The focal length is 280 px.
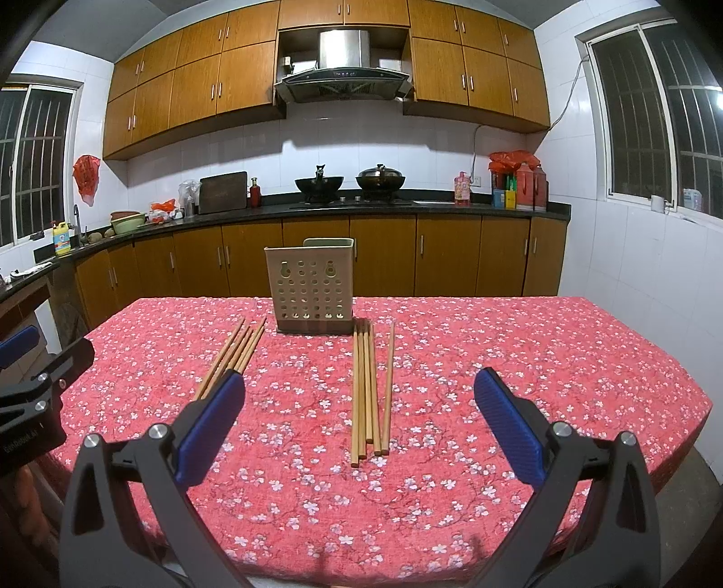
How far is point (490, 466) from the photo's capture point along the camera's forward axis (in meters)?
0.200

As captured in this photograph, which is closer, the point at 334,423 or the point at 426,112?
the point at 334,423

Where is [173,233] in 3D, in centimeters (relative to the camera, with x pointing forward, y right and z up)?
(143.9, -118.0, 39.3)

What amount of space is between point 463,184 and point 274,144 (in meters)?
1.468

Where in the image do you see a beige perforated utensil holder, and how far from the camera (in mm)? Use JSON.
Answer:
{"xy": [309, 287], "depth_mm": 420}

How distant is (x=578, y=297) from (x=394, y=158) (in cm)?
170.5

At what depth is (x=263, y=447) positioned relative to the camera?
22.9cm

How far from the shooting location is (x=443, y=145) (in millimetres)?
1869

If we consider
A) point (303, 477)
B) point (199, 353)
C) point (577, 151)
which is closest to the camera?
point (303, 477)

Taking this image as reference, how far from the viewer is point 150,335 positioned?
0.417 m

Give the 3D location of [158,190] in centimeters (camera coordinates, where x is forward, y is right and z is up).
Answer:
(183.9, -177.6, 91.9)

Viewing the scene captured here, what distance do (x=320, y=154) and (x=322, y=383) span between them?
193.5 cm

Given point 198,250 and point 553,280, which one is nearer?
point 198,250

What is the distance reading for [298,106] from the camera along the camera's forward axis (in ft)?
5.656

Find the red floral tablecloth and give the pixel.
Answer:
[497, 362]

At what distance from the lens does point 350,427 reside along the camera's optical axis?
10.30 inches

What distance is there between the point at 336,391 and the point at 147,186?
8.686 ft

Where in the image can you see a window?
(655, 113)

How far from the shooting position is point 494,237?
1.565m

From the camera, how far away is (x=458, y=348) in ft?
1.303
